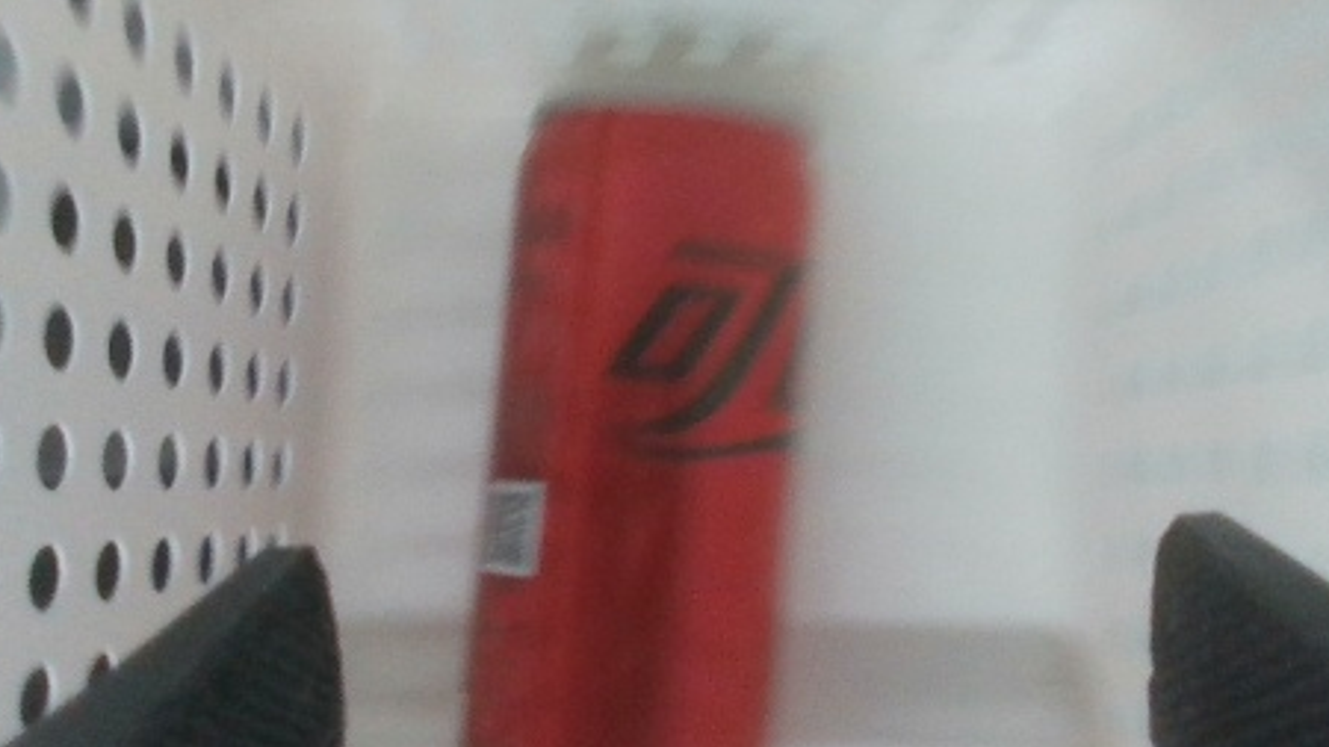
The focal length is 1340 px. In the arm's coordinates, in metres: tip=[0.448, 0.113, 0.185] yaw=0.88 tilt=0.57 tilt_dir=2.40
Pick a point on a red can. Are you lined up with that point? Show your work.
Red can: at (651, 485)
Going straight down, the gripper lands at: (723, 604)
Gap right in the picture: about -0.012 m
Gap up in the picture: about 0.020 m
Picture right, in the arm's axes = (cos(yaw), sin(yaw)) = (cos(0.88), sin(0.88)) = (0.637, 0.771)
Picture up, in the arm's axes = (-sin(yaw), cos(yaw)) = (-0.771, 0.637)
Move = gap right * picture right + gap up * picture up = -0.012 * (0.637, 0.771) + 0.020 * (-0.771, 0.637) = (-0.023, 0.003) m
Target = tip + move = (0.448, 0.113) + (-0.023, 0.003) = (0.425, 0.116) m
Distance to move = sqrt((-0.023)^2 + 0.003^2) = 0.023 m
Lined up (within 0.02 m)? 0.023 >= 0.02, so no
